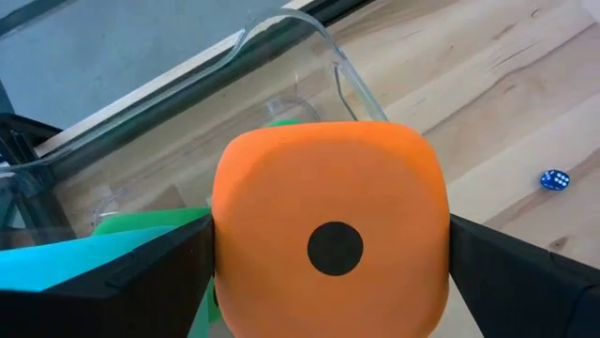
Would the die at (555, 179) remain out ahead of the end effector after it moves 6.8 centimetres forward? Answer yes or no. Yes
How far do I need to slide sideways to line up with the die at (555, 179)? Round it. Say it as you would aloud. Twenty centimetres to the right
